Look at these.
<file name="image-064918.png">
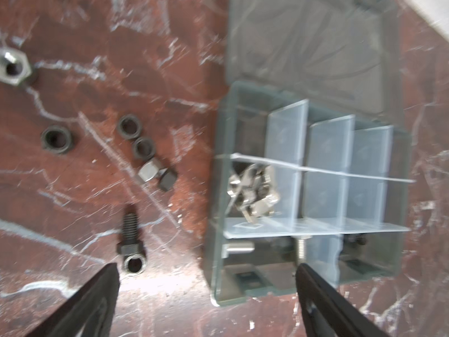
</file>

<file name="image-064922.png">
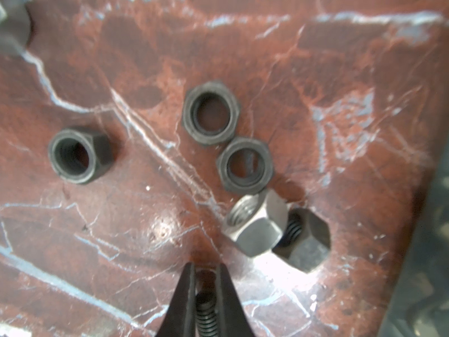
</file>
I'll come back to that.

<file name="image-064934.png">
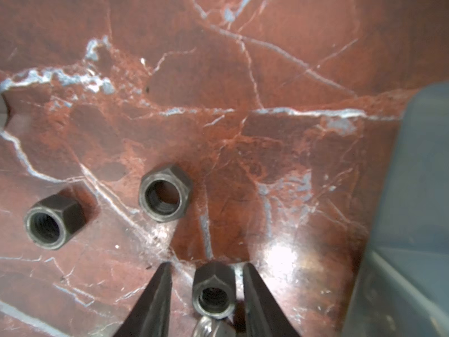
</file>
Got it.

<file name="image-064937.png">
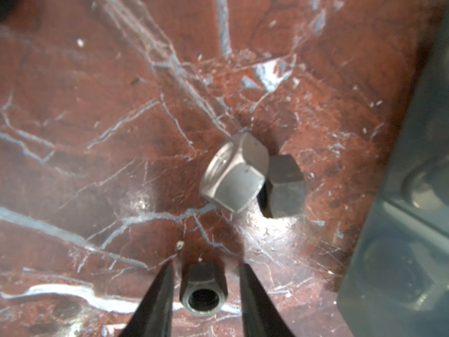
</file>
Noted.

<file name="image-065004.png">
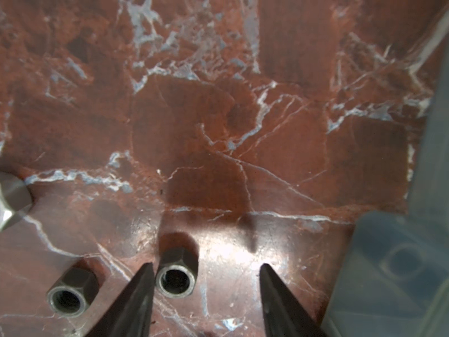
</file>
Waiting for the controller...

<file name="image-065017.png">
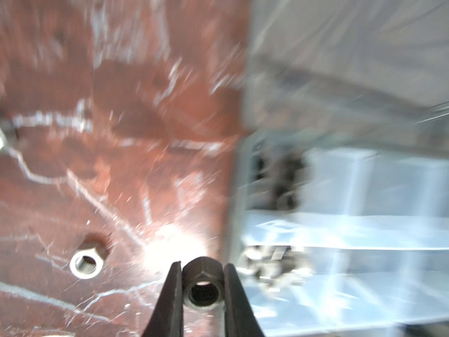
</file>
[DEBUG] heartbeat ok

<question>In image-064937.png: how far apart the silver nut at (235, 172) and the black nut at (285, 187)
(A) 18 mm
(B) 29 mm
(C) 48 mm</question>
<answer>A</answer>
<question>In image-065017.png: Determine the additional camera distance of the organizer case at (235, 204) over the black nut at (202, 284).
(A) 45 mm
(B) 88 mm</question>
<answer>B</answer>
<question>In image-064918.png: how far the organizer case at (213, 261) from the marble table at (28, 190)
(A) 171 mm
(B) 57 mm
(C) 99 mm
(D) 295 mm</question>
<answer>A</answer>
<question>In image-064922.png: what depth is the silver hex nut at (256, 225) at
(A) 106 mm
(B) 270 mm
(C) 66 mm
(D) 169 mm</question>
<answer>C</answer>
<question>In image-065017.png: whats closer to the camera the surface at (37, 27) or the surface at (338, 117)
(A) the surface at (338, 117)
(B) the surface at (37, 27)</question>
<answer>B</answer>
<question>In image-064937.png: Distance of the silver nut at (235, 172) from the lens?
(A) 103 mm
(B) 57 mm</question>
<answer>B</answer>
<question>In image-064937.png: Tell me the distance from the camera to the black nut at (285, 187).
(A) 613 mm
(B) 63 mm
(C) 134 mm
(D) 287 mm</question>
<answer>B</answer>
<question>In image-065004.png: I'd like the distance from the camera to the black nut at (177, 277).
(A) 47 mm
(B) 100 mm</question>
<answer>B</answer>
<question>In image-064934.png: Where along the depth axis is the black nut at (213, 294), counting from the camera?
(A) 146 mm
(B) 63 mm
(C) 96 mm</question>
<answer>C</answer>
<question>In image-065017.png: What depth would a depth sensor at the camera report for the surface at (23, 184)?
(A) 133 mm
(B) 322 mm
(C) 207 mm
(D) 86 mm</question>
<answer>A</answer>
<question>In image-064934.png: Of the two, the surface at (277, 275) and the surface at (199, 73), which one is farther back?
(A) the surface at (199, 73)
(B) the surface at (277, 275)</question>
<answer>B</answer>
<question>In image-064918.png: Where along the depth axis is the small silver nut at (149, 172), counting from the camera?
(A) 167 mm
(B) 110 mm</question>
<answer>A</answer>
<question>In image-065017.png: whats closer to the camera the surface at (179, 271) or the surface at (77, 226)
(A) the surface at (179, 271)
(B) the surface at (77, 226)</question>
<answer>A</answer>
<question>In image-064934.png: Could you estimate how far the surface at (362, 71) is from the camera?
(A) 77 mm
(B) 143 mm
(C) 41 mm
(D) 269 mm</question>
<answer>A</answer>
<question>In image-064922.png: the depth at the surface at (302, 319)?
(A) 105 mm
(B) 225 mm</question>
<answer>A</answer>
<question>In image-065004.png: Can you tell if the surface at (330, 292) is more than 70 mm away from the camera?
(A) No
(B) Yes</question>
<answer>B</answer>
